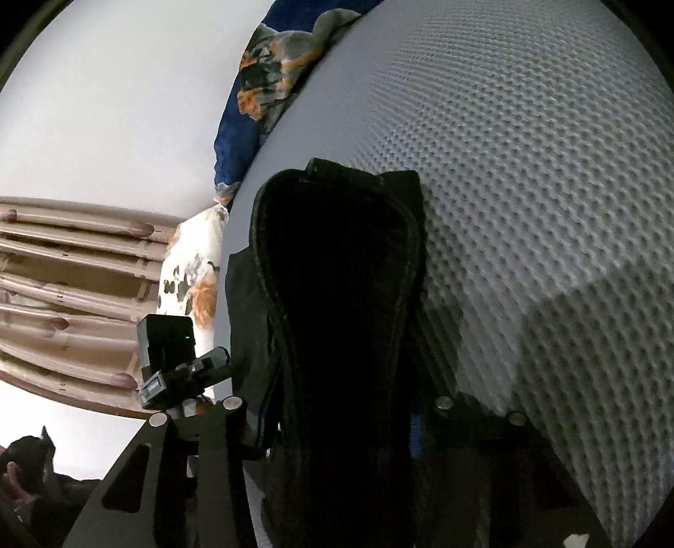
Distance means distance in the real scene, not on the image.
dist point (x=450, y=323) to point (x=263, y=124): 51.1 centimeters
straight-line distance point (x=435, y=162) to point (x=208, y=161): 77.9 centimeters
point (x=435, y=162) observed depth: 10.9 centimeters
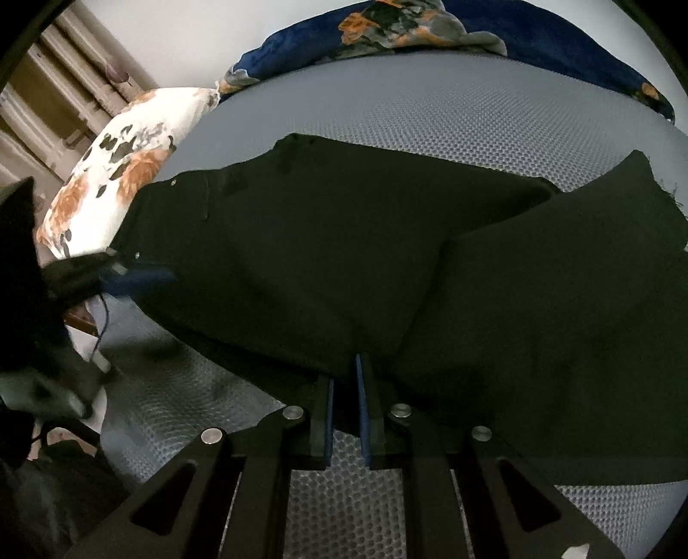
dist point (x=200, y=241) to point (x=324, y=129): 18.2 centimeters
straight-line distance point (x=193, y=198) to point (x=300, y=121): 16.5 centimeters
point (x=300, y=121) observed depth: 28.6 centimeters
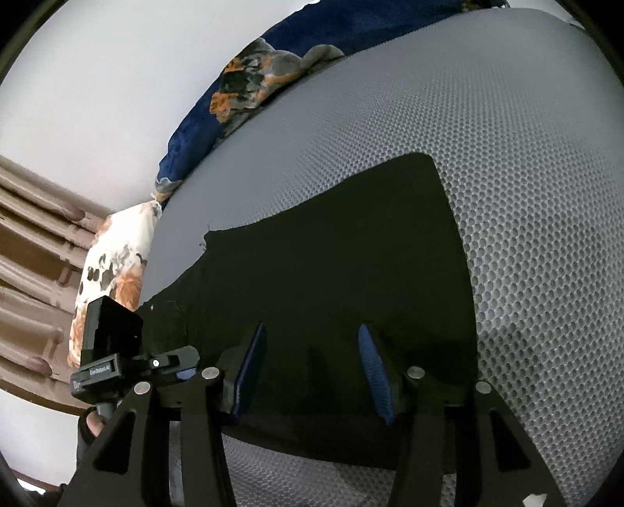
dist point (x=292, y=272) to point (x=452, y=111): 20.3 centimeters
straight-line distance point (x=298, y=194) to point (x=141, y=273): 59.5 centimeters
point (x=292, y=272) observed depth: 19.9 centimeters
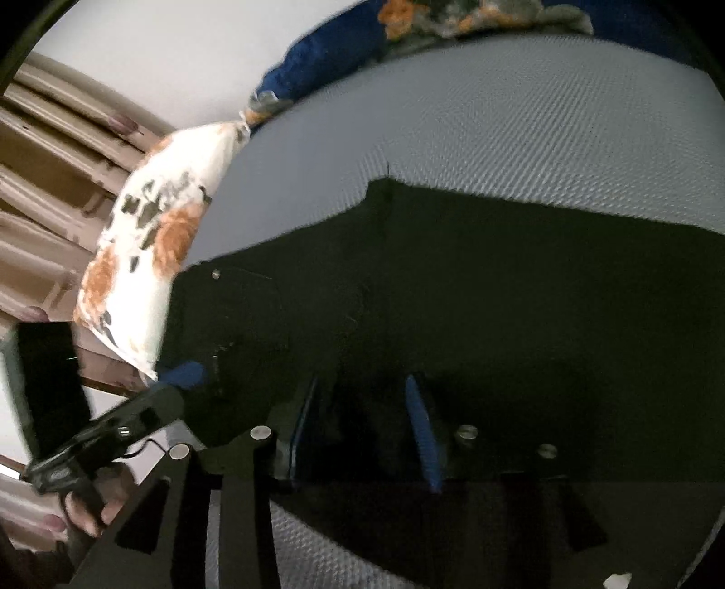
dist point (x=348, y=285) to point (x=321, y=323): 3.2 centimeters
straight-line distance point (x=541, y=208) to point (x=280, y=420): 16.4 centimeters
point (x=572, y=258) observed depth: 11.0 centimeters
